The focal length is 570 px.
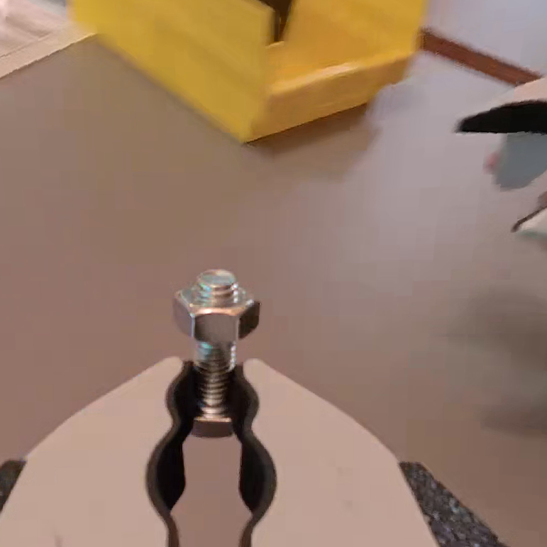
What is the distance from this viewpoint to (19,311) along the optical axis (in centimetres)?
32.8

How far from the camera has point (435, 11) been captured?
882mm

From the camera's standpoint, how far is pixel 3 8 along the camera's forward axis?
637mm

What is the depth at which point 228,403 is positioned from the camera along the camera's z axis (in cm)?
12.4

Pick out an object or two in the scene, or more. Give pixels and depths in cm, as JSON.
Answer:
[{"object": "yellow bin", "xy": [238, 27], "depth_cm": 48.9}, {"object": "nut", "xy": [216, 311], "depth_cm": 12.0}, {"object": "bolt", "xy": [213, 382], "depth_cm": 12.4}]

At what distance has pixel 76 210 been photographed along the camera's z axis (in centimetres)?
41.5
